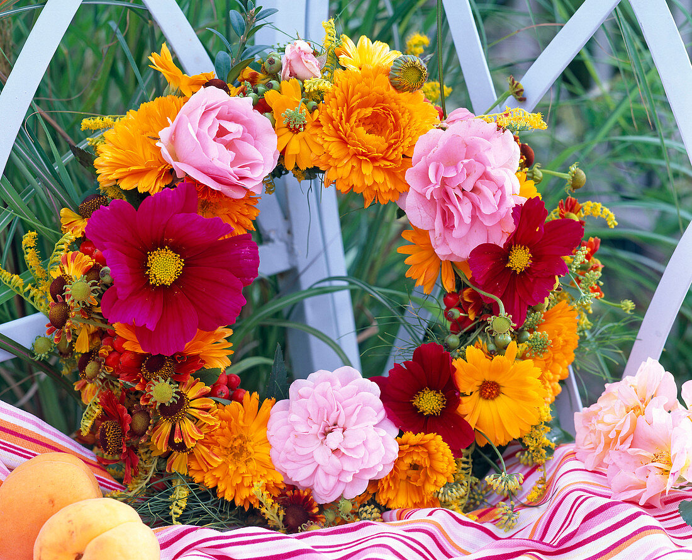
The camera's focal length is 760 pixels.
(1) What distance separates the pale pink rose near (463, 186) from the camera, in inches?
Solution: About 14.0 in.
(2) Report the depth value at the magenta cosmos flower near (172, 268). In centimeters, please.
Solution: 33.2 cm from the camera.
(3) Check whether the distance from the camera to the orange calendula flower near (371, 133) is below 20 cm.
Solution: nope
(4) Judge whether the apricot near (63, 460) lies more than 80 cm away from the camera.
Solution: nope
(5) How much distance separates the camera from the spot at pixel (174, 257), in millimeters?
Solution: Somewhere near 332 mm.
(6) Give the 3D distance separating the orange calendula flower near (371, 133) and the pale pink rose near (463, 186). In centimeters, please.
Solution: The distance is about 5.1 cm.
